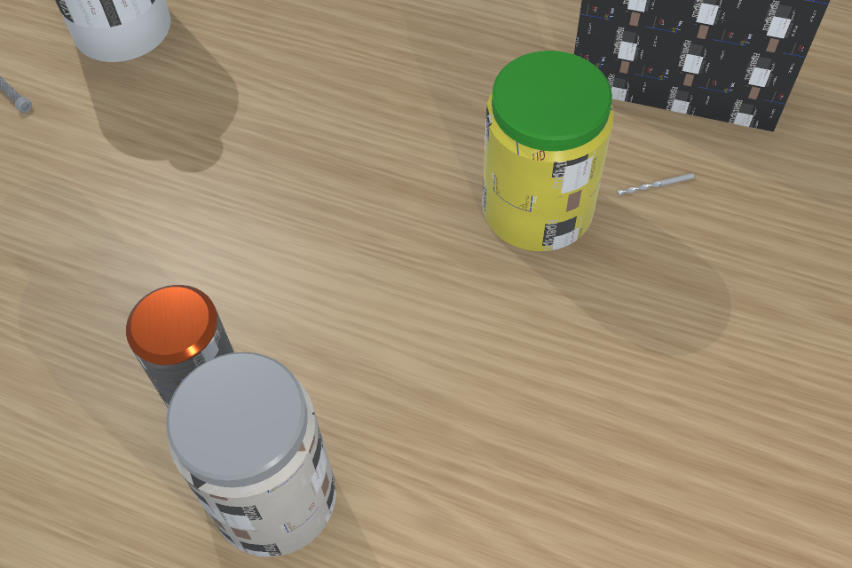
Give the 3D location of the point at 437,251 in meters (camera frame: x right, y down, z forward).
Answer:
(0.008, -0.025, 0.741)

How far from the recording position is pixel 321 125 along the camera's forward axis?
809mm

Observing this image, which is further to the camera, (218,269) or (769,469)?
(218,269)

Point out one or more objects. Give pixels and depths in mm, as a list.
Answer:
- jar (545,149): 635 mm

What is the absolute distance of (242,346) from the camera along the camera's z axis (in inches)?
27.65

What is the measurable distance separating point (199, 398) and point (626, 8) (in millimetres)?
435

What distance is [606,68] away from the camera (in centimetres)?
78.9

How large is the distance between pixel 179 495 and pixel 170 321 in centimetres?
14.7

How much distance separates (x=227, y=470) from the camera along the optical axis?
0.506 meters

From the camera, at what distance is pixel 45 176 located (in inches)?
31.03

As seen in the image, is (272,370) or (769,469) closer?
(272,370)

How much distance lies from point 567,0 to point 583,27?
0.431ft

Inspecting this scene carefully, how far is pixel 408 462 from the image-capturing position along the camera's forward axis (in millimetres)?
653

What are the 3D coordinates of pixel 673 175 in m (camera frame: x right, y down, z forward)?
(0.197, -0.087, 0.773)

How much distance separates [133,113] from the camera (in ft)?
2.693

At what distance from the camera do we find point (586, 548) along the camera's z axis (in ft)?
2.035

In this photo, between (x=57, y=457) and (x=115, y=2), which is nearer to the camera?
(x=57, y=457)

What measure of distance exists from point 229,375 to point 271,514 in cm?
8.4
